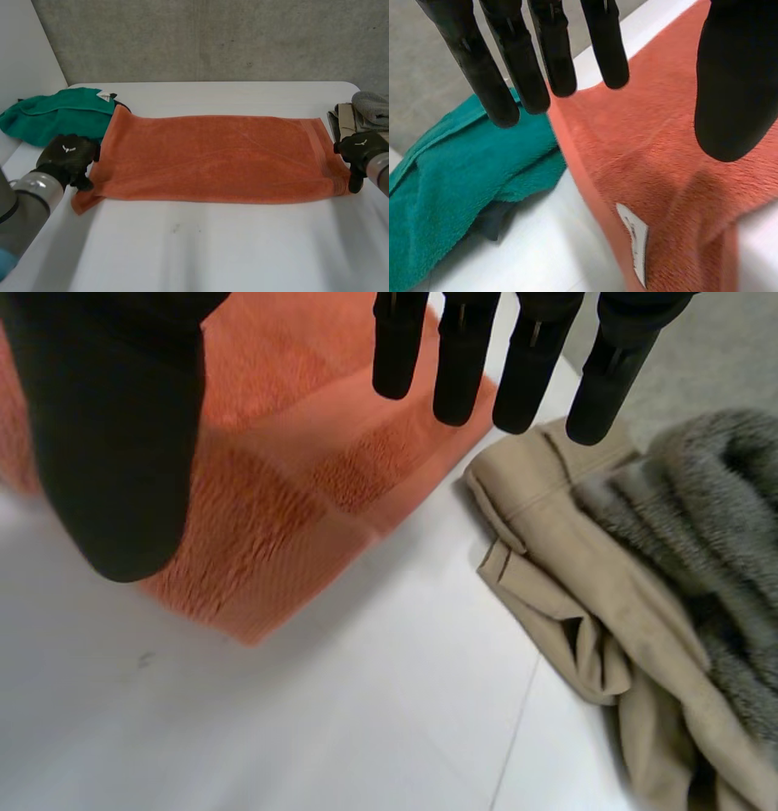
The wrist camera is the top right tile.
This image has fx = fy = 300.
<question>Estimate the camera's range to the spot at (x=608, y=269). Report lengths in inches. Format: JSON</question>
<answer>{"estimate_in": 8}</answer>
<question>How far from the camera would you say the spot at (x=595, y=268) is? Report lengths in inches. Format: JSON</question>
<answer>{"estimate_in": 8}</answer>
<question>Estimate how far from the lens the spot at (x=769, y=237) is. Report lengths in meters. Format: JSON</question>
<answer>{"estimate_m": 0.16}</answer>
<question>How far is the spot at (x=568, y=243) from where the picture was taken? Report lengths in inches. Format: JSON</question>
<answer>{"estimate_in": 10}</answer>
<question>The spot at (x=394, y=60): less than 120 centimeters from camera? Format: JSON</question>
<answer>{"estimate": true}</answer>
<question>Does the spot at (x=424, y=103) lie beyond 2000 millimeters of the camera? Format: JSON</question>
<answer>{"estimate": false}</answer>
